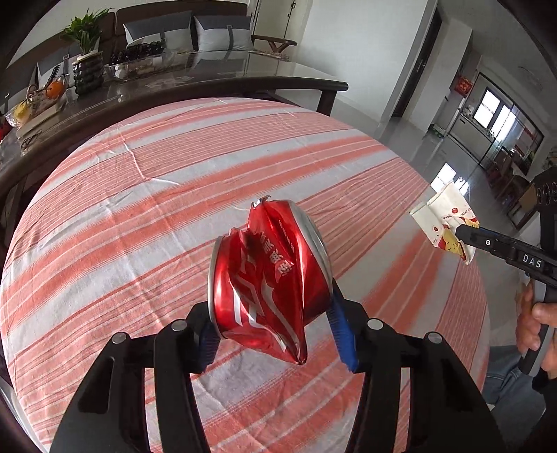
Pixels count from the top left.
Prompt: With x increasing rightward, is the step dx from the image centre to the long beige snack wrapper positive?
Response: Yes

Prompt: Suppose the arm on whichever side of the frame is closer handles the long beige snack wrapper. Is that the left-side arm?
Response: No

